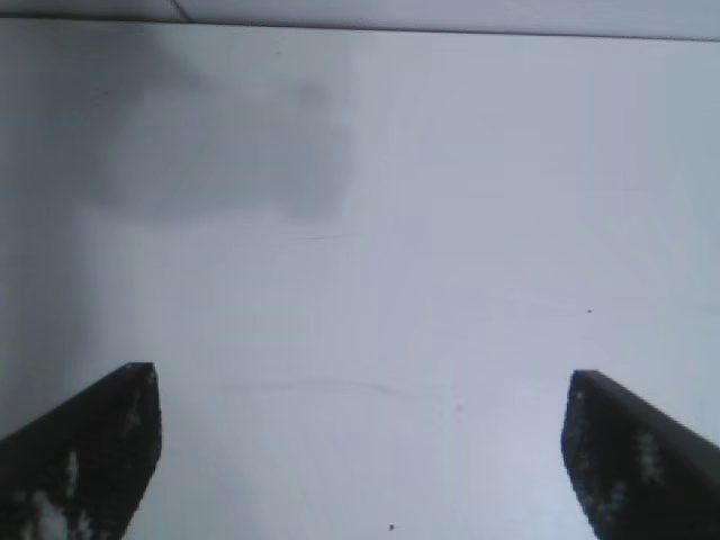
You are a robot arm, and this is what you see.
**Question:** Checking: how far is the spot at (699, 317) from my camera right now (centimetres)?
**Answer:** 27.5 cm.

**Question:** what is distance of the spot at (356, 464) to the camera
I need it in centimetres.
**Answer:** 26.9 cm.

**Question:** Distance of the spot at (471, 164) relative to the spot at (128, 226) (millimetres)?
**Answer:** 164 mm.

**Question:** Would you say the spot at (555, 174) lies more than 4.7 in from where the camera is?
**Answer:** Yes.

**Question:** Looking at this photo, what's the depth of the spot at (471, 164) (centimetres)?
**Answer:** 27.6 cm.

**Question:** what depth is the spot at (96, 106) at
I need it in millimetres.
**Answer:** 274 mm.

